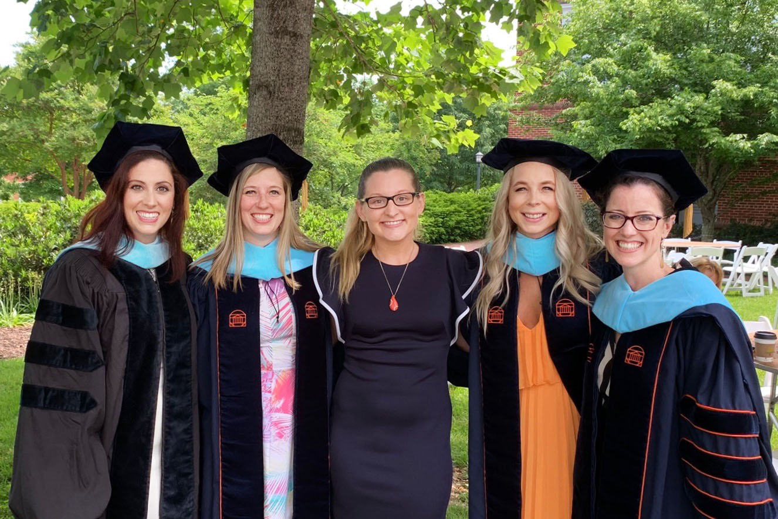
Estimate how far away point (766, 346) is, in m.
3.896
